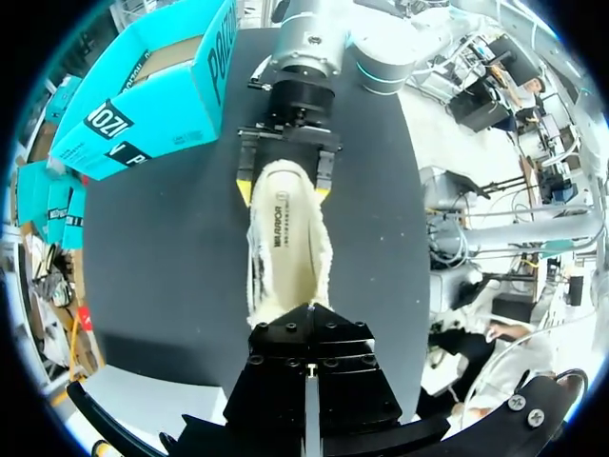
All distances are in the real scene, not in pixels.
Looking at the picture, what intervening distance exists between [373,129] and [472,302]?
88.9cm

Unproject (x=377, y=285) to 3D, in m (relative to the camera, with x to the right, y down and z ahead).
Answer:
(0.107, 0.081, 0.300)

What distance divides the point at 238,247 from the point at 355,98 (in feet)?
1.144

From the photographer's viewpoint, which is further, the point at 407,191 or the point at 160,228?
the point at 407,191

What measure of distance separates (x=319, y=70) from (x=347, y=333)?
264mm

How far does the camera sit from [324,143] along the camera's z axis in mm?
237

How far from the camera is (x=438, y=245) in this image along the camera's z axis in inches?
37.91

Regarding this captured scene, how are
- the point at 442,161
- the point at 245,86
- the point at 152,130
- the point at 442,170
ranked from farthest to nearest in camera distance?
1. the point at 442,161
2. the point at 442,170
3. the point at 245,86
4. the point at 152,130

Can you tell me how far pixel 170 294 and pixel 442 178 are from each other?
1.179m

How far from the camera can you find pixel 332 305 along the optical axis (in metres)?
0.281

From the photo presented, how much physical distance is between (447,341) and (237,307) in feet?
3.810

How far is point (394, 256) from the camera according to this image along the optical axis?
311mm

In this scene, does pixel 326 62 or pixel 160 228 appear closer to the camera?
pixel 326 62

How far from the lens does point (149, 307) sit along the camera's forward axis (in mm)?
224

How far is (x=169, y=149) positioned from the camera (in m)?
0.240

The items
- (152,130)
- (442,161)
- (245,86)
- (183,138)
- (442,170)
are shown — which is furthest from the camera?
(442,161)

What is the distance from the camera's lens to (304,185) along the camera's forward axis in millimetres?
246

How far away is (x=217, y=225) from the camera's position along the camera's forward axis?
0.851ft

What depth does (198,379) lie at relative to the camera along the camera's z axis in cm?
22.5

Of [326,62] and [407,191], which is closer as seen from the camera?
[326,62]

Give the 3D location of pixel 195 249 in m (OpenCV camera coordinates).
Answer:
(-0.161, 0.023, 0.250)

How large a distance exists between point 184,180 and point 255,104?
0.174m

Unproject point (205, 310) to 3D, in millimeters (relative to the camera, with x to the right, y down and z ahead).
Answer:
(-150, 110, 245)
